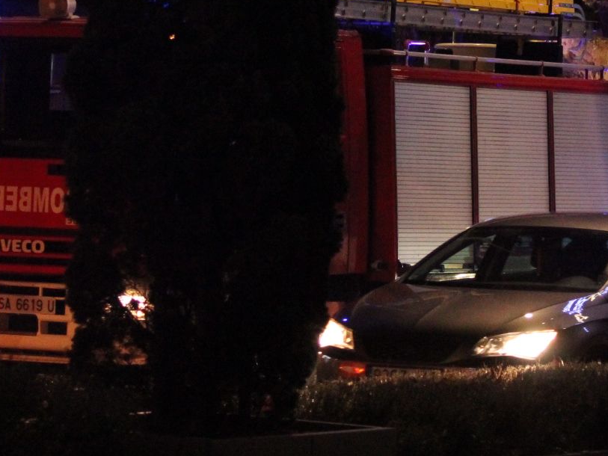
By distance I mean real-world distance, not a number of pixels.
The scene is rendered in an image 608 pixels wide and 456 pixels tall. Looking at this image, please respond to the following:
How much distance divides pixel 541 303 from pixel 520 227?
1.52 metres

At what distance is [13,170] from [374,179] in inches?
129

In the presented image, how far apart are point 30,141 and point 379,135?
3.15m

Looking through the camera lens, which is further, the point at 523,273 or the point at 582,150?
the point at 582,150

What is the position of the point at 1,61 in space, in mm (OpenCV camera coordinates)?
(-2216, -1224, 14041)

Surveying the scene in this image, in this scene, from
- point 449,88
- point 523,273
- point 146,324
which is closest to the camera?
point 146,324

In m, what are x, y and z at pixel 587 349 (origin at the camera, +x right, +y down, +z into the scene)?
(1.83, 0.79, 12.19)

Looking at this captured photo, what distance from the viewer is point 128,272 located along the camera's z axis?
30.9 feet

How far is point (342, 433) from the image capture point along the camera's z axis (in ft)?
29.7

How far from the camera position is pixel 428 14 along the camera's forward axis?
16229 mm

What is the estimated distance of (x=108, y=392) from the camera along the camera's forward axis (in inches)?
350

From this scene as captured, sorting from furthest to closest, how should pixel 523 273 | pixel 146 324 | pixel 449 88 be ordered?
pixel 449 88 > pixel 523 273 > pixel 146 324

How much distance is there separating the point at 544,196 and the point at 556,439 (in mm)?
7331

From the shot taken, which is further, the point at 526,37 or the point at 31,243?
the point at 526,37

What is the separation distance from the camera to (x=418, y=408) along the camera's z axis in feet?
32.2

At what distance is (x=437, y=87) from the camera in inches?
632

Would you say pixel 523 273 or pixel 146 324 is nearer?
pixel 146 324

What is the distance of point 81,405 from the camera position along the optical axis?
27.5 feet

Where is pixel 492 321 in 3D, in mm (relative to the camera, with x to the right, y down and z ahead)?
(1200, 599, 12053)

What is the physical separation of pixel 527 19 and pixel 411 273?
4623 millimetres

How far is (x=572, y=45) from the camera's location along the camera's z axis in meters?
20.9

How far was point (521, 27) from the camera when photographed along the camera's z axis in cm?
1729

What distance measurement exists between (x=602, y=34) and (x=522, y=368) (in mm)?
17536
